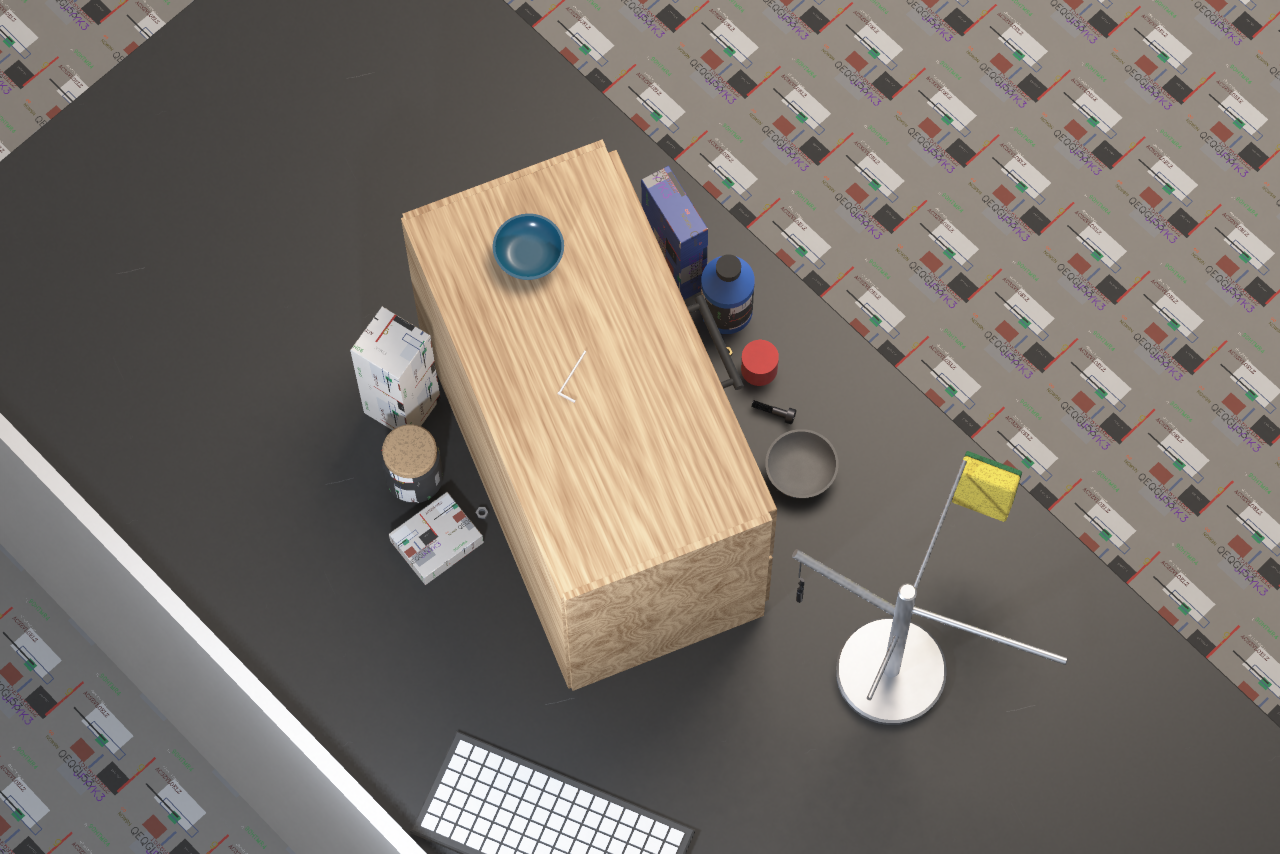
What's the camera depth reading for the bolt near (776, 411)? No need to be exact. Use a full sentence.
In camera coordinates, the bolt near (776, 411) has a depth of 427 cm.

Could you estimate how far the sponge near (987, 486) is from the camera? No need to be exact. Use a full sentence.
The distance from the camera to the sponge near (987, 486) comes out to 399 cm.

I want to know how far the bowl near (801, 463) is from the bolt near (776, 411). No need to be exact. Use a full sentence.
The estimated distance from the bolt near (776, 411) to the bowl near (801, 463) is 7 cm.

